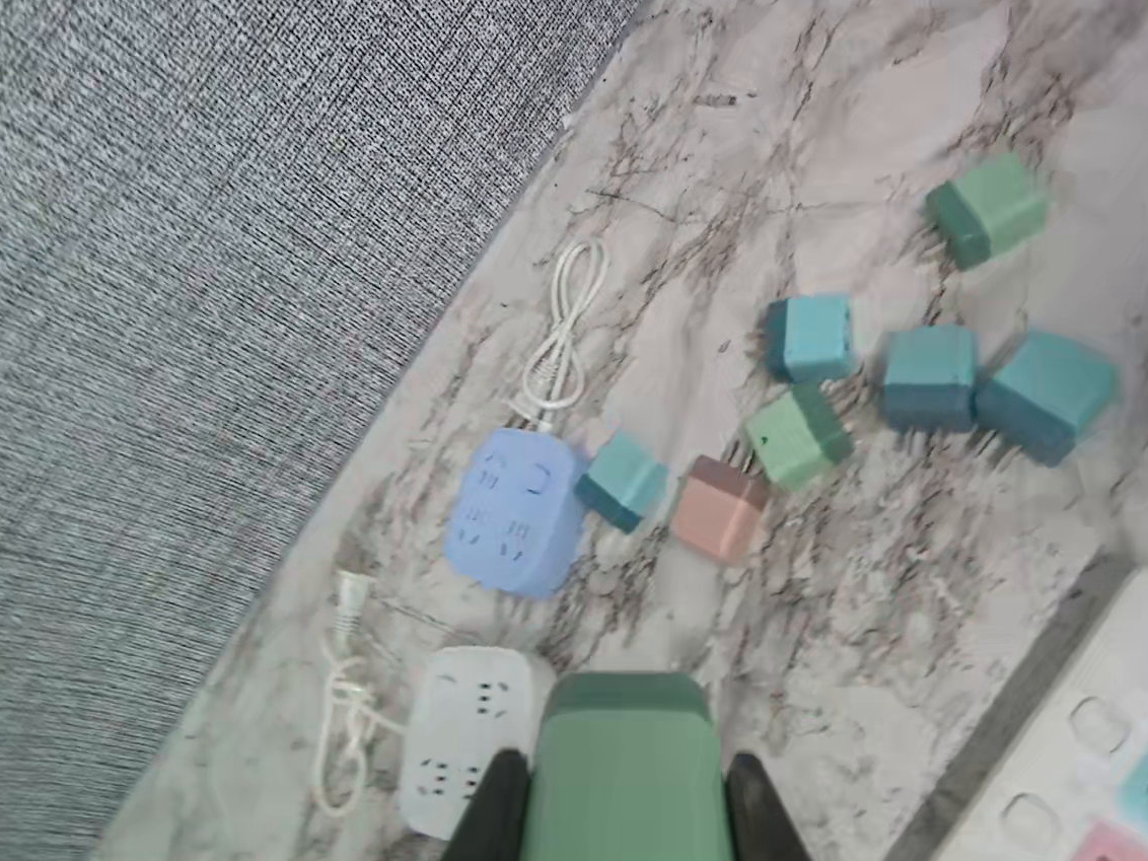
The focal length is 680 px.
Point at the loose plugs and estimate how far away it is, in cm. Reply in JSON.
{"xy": [928, 376], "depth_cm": 33.5}
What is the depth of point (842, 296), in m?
0.380
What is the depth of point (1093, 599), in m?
0.290
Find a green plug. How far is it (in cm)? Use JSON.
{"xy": [624, 843], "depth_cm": 7.7}
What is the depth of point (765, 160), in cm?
48.0
